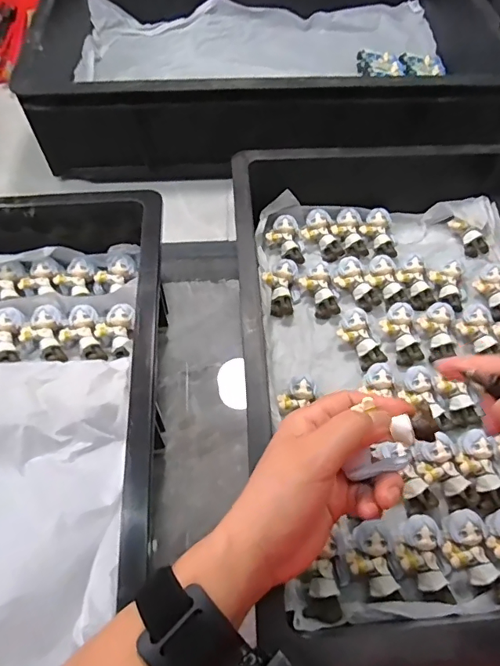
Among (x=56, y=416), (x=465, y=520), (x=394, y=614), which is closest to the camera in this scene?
(x=394, y=614)

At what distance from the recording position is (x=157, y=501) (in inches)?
15.00

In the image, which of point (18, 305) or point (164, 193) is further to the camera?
point (164, 193)

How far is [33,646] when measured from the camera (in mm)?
290

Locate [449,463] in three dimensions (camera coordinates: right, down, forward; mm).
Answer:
(167, 109, 368)

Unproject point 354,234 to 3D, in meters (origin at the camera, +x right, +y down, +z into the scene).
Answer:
(0.123, -0.114, 0.527)

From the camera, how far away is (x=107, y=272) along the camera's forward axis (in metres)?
0.485

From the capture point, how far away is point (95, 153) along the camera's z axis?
1.889ft

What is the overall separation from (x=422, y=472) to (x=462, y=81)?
46.3 cm

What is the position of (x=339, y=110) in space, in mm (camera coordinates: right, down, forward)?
(111, -274, 563)

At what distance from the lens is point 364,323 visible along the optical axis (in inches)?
17.65

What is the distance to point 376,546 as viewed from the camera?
0.331 metres

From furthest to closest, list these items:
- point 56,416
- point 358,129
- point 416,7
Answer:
point 416,7 > point 358,129 > point 56,416

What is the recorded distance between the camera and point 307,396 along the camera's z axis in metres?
0.403

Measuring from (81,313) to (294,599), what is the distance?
31.2 cm

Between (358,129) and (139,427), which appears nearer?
(139,427)

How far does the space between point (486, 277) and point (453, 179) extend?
0.490 feet

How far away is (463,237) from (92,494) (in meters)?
0.478

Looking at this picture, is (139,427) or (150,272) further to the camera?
(150,272)

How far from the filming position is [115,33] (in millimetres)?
789

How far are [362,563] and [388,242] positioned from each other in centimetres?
34.5

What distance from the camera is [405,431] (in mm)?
258

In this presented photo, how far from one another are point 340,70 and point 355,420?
698 mm
